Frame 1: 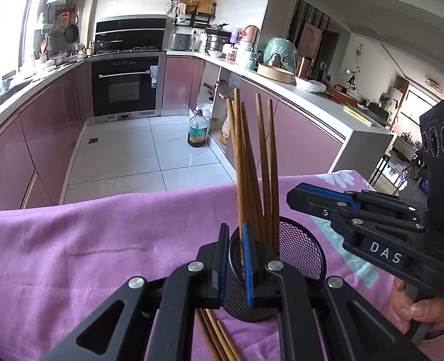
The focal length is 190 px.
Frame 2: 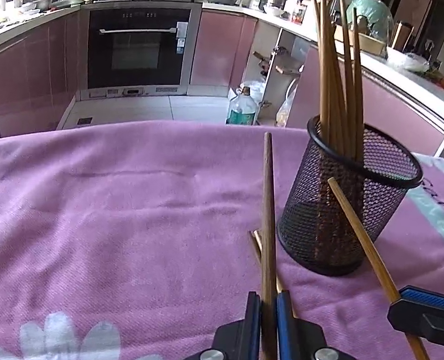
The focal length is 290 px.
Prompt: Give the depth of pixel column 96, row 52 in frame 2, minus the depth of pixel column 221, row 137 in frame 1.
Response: 271 mm.

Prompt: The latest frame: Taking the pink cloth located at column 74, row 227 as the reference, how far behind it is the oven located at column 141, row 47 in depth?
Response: 1753 mm.

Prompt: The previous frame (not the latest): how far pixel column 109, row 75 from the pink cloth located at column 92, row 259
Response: 2018 mm.

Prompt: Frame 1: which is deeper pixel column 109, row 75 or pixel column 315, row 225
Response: Pixel column 109, row 75.

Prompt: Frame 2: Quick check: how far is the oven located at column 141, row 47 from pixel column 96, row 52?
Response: 335 mm.

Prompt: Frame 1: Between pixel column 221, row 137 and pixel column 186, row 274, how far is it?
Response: 1573 mm.

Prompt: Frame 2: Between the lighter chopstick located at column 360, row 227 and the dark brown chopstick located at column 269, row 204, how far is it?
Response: 53 mm.

